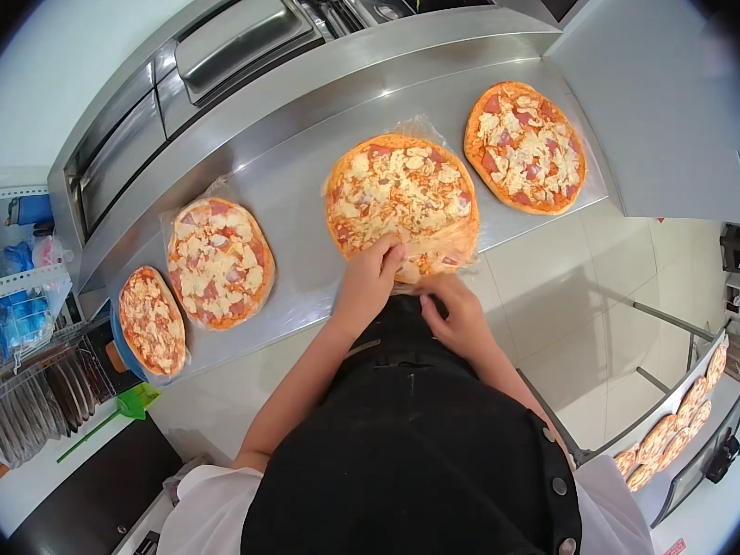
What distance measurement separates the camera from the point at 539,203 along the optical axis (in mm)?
404

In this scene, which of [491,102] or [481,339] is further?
[491,102]

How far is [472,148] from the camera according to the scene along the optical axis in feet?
1.34

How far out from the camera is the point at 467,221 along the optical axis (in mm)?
422

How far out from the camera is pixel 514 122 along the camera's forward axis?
0.40 meters

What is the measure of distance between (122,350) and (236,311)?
0.99 meters

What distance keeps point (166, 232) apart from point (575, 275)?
1.68 m

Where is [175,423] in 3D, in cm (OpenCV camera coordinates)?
(-155.5, 113.6, 163.5)

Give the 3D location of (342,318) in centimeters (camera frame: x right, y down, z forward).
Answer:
(-3.2, 4.8, 32.9)

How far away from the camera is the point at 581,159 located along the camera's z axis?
0.40 meters

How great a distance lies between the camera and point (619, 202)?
1.11 metres

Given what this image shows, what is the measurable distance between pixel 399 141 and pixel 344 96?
12.0 centimetres

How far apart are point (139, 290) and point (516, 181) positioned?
2.678 feet

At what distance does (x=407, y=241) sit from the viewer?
1.416 feet

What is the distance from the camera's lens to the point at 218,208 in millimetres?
439

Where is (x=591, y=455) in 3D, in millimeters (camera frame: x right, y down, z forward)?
(758, 584, 591)

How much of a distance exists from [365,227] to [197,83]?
43.6cm

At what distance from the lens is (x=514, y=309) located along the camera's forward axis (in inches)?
49.78

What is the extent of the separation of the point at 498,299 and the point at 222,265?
119.3 centimetres
